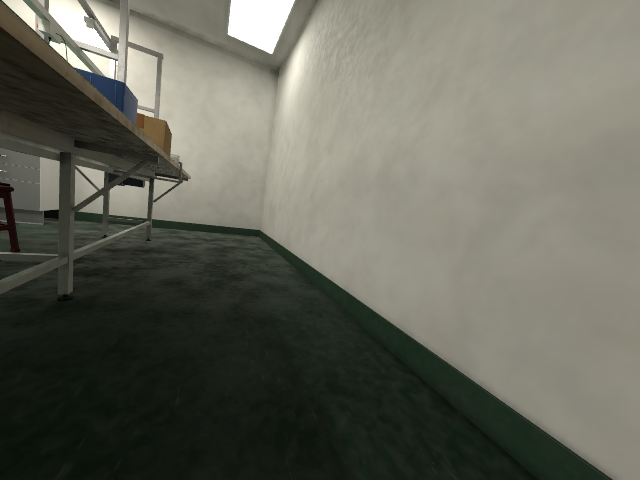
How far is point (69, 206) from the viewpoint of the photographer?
1.007m

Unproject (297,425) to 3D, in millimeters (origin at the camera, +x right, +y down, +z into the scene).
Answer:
(-61, 503, 620)

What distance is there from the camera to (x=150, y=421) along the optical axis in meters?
0.571

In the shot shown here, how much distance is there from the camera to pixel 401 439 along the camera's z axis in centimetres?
62.5

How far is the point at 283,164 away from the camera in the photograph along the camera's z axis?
2.974m

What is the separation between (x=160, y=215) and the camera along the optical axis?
333.1 cm

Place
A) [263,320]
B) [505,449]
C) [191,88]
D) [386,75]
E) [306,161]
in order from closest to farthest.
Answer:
[505,449] → [263,320] → [386,75] → [306,161] → [191,88]

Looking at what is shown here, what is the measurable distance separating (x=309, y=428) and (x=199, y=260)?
5.821 feet

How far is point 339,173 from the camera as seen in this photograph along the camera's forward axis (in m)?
1.629

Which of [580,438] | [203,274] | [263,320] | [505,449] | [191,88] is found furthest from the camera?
[191,88]

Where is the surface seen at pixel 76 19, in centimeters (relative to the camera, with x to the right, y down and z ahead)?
(-283.6, -256.8, 266.1)

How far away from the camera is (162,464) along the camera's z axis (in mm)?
486

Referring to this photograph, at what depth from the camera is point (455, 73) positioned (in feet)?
2.891

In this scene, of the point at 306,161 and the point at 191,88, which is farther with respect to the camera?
the point at 191,88

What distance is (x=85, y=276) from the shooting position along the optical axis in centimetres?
134.4

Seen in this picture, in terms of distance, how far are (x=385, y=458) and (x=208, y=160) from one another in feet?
12.665

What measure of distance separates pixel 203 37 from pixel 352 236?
3.728 m

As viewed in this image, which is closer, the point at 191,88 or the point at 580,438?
the point at 580,438

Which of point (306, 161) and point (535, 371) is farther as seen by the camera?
point (306, 161)

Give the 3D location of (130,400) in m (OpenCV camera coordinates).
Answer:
(-0.513, 0.434, 0.619)

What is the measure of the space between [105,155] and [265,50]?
2.892m

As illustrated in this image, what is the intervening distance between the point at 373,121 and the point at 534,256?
3.439ft

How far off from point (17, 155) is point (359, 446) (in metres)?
3.767
